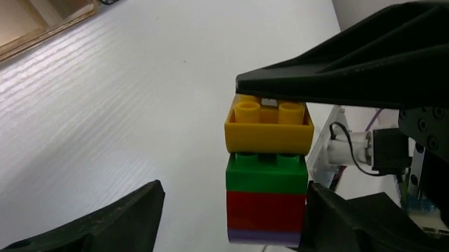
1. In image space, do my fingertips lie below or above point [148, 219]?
above
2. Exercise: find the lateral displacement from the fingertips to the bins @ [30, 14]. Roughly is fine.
150mm to the left
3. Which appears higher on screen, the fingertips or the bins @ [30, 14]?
the bins @ [30, 14]
